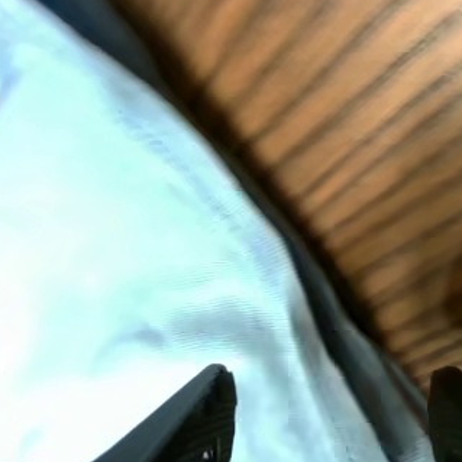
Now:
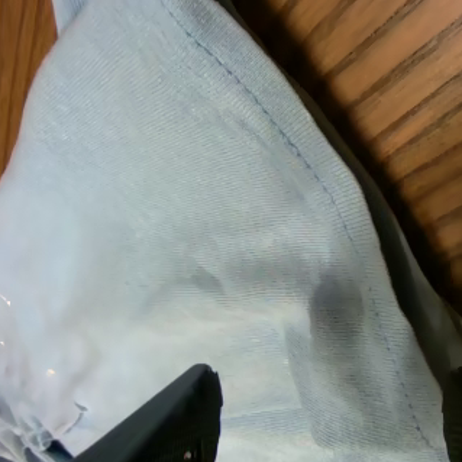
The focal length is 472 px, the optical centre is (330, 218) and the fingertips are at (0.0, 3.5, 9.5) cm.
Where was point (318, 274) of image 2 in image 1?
[254, 326]
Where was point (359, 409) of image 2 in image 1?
[301, 455]
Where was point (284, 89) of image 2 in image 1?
[212, 158]
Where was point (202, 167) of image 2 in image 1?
[139, 230]
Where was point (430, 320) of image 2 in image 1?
[361, 365]
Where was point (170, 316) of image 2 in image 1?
[118, 370]
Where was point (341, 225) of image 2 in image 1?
[270, 280]
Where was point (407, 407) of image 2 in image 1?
[344, 450]
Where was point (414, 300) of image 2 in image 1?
[345, 347]
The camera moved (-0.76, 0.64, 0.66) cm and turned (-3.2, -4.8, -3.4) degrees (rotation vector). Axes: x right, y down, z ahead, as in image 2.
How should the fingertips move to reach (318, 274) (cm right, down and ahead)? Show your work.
Match in image 1: (254, 326)
Lens distortion: small
Without the rotation = (254, 326) rotated by (3.2, 4.8, 3.4) degrees = (289, 294)
Parallax in x = 289 - 318 = -29 px
Pixels from centre = 289 - 330 = -41 px
Depth = (focal length · move right - pixels from centre · move ahead) / parallax = (472 · (-0.76) - (-41) · 0.66) / (-29) = (-358.72 - (-27.06)) / (-29) = -331.66 / (-29) = 11.4 cm
Right of the camera = (x - centre x) · depth / focal length = (318 - 330) · 11.4 / 472 = -0.3 cm
Down from the camera = (y - centre y) · depth / focal length = (274 - 218) · 11.4 / 472 = 1.4 cm
Offset = (right, down, depth) - fingertips = (-0.3, 1.4, 11.4) - (0.0, 3.5, 9.5) = (-0.3, -2.1, 1.9) cm
Between the fingers? no
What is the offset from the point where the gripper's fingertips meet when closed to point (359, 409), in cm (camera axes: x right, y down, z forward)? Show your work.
Match in image 1: (301, 455)
Lens distortion: small
Without the rotation = (301, 455) rotated by (3.2, 4.8, 3.4) degrees = (328, 421)
Parallax in x = 328 - 359 = -31 px
Pixels from centre = 328 - 330 = -2 px
Depth = (focal length · move right - pixels from centre · move ahead) / parallax = (472 · (-0.76) - (-2) · 0.66) / (-31) = (-358.72 - (-1.32)) / (-31) = -357.4 / (-31) = 11.5 cm
Right of the camera = (x - centre x) · depth / focal length = (359 - 330) · 11.5 / 472 = 0.7 cm
Down from the camera = (y - centre y) · depth / focal length = (409 - 218) · 11.5 / 472 = 4.7 cm
Offset = (right, down, depth) - fingertips = (0.7, 4.7, 11.5) - (0.0, 3.5, 9.5) = (0.7, 1.2, 2.0) cm
Between the fingers? no
